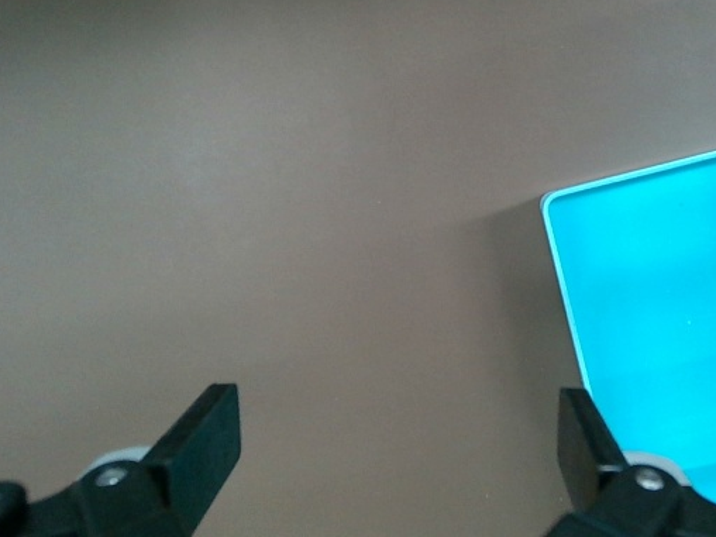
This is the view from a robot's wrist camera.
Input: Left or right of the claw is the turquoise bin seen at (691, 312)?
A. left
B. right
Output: B
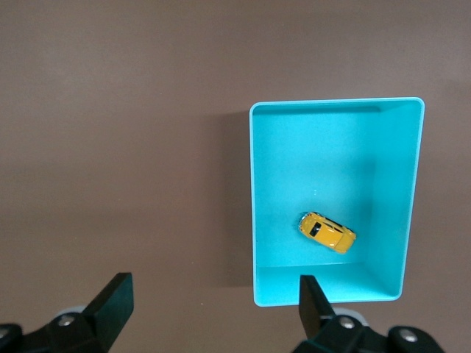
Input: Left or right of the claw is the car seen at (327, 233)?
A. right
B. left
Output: A
